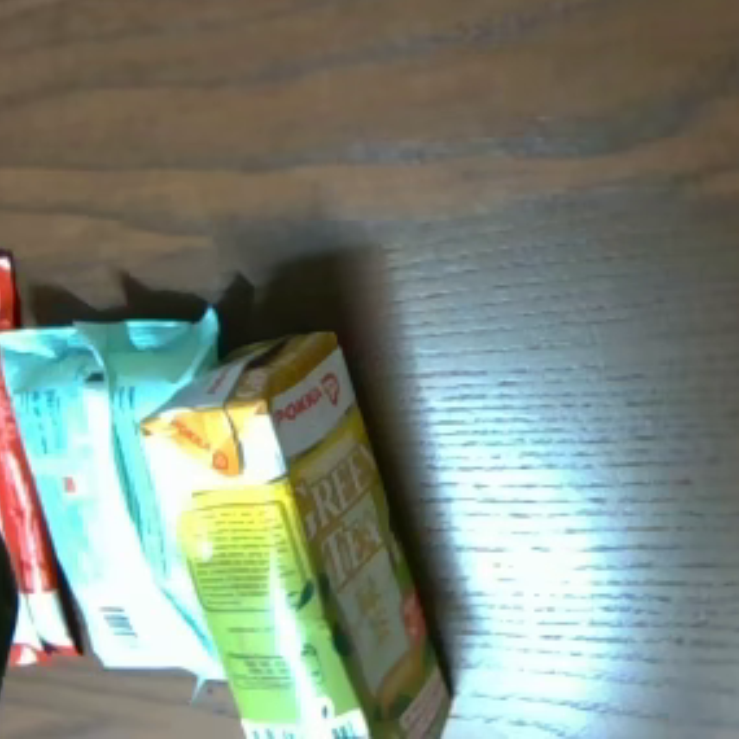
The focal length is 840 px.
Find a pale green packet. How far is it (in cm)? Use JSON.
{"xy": [94, 374], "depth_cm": 25.3}
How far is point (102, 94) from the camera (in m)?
0.257
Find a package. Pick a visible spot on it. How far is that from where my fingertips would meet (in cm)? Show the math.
Where the fingertips would meet: at (410, 577), depth ≈ 9.5 cm
Package: at (273, 493), depth ≈ 21.0 cm
Forward = object depth - fingertip depth = 21.0 - 9.5 = 11.5 cm
Right of the fingertips ≈ -3.4 cm
Down from the fingertips ≈ 2.1 cm
Total distance = √(forward² + right² + down²) = √(11.5² + (-3.4)² + 2.1²) = 12.2 cm
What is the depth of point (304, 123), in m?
0.242
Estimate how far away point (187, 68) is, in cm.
24.8
